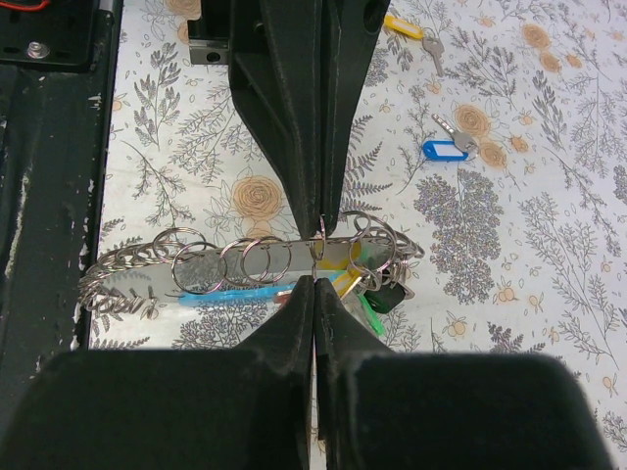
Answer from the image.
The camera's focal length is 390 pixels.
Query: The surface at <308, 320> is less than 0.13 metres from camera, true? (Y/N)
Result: Y
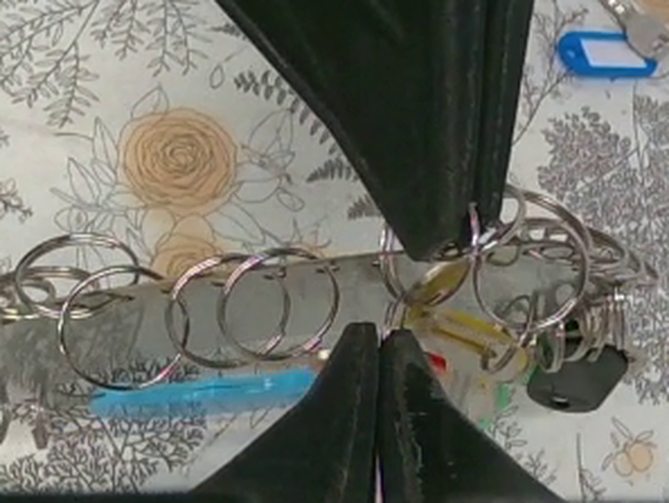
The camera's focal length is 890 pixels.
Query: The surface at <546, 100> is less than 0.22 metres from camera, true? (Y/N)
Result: N
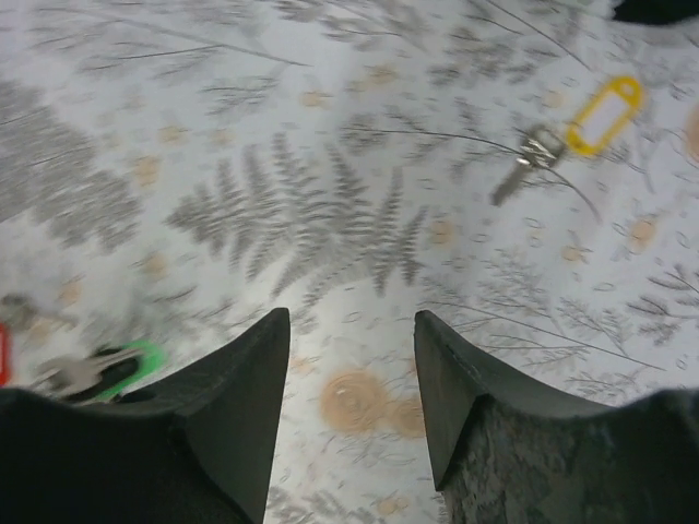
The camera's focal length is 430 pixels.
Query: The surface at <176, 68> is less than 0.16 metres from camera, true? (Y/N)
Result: N
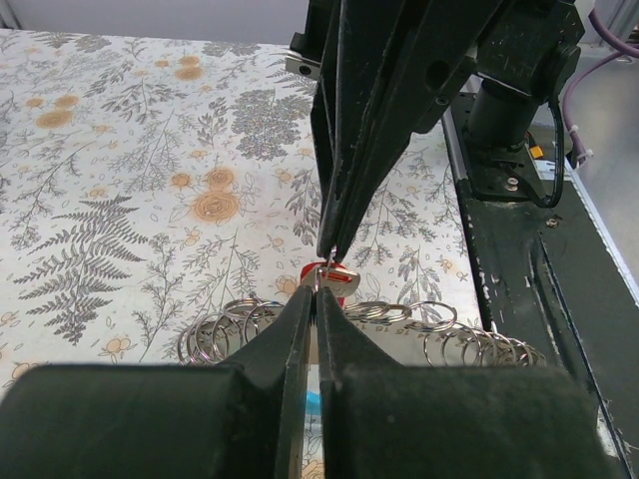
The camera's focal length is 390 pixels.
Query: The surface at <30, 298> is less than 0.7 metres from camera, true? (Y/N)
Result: Y
